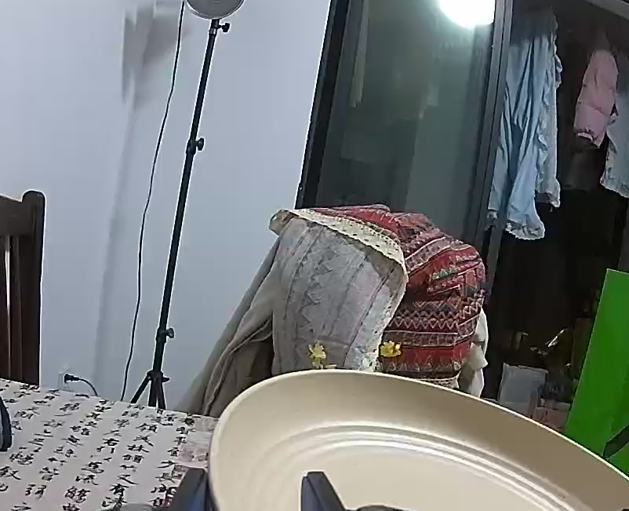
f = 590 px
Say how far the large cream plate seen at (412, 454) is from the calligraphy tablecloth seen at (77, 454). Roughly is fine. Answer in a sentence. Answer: From the large cream plate seen at (412, 454) to the calligraphy tablecloth seen at (77, 454) it is 15 in.
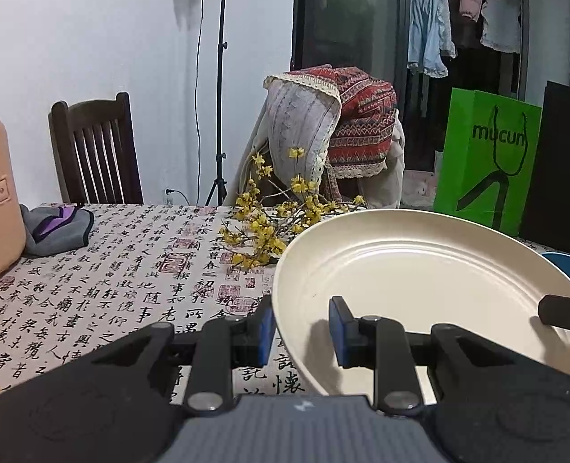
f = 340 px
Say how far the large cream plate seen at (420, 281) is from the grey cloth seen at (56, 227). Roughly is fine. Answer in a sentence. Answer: From the large cream plate seen at (420, 281) to the grey cloth seen at (56, 227) it is 23 in.
